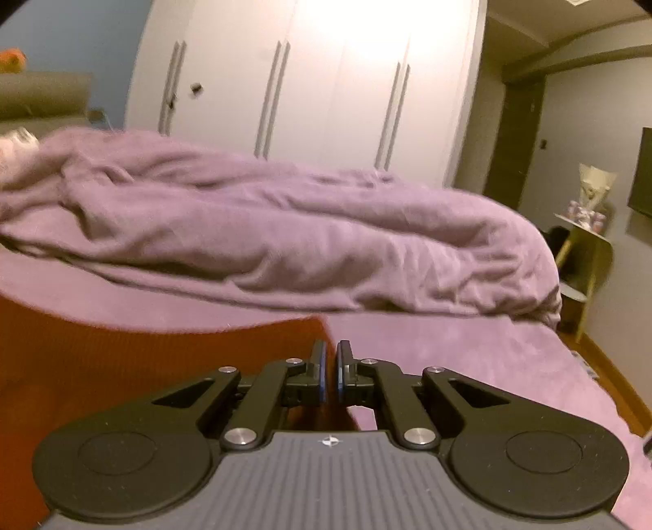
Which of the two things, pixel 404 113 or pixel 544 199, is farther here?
pixel 544 199

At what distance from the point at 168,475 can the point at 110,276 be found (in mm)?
450

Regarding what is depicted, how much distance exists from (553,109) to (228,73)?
8.761 feet

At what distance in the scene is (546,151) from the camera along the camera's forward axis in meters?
1.990

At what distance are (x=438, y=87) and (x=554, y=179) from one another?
4.014ft

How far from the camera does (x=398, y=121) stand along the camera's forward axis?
1.698 m

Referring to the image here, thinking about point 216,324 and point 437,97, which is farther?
point 437,97

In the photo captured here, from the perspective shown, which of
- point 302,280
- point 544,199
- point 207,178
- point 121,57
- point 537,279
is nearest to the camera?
point 302,280

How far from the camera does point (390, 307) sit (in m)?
0.442

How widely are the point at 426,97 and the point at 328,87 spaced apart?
622mm

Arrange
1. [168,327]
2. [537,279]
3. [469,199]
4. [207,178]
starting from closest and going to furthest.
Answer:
[168,327], [537,279], [469,199], [207,178]

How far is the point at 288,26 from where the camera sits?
4.803 ft

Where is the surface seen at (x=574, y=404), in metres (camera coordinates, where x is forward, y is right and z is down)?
(0.274, 0.317, 0.167)

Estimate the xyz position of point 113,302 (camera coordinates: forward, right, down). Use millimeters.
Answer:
(326, -285, 35)

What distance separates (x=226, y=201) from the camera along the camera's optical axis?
468mm

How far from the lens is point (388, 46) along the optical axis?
4.907ft

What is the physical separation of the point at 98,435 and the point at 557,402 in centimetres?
42.8

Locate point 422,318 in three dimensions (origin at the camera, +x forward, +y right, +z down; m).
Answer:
(0.430, 0.135, 0.062)

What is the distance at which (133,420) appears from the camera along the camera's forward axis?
0.176 feet

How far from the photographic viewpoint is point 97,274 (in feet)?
1.225

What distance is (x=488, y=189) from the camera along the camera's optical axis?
3051 mm

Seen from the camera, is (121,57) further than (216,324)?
Yes

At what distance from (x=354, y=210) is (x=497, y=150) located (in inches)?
130.26
